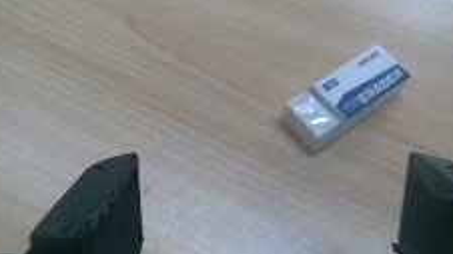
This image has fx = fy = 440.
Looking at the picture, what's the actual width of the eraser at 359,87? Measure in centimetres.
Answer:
Something like 1.9 centimeters.
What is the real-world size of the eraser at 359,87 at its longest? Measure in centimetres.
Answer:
4.5 centimeters or so.
